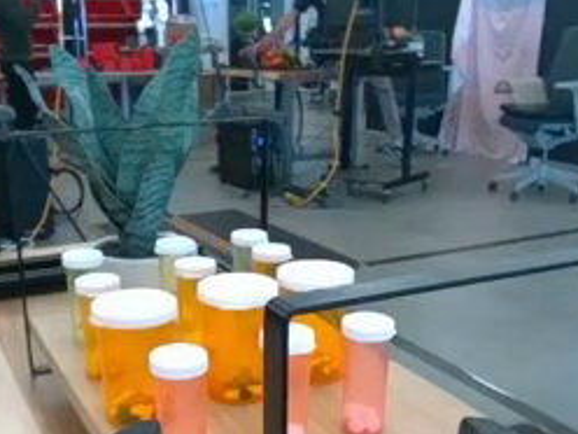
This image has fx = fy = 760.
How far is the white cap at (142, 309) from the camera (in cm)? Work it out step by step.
True size ≈ 4.3 cm
Endpoints: (92, 309), (175, 309)
Size in pixels = 175 − 92 = 83 px
Distance from the camera = focal length × true size / size in pixels = 760 × 4.3 / 83 = 39.4 cm
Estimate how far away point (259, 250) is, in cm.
51.2
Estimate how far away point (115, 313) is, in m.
0.387
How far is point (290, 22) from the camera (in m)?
4.760
